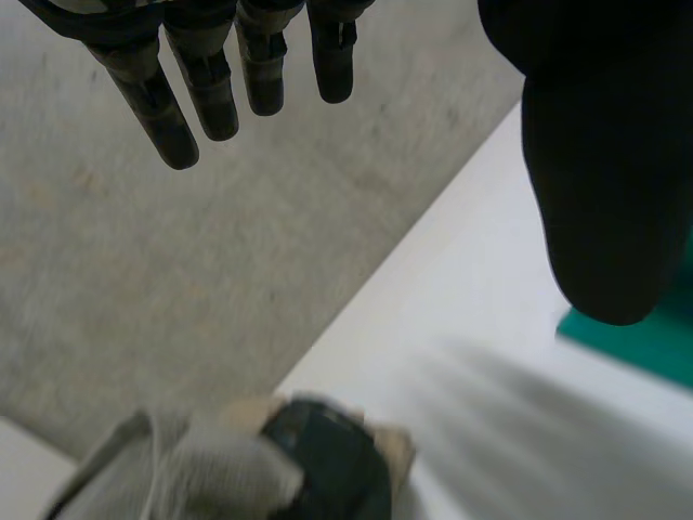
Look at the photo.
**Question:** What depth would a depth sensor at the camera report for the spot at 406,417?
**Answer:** ~34.9 centimetres.

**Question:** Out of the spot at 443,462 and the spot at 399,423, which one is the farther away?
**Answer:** The spot at 399,423.

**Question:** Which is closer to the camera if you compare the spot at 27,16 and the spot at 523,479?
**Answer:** The spot at 523,479.

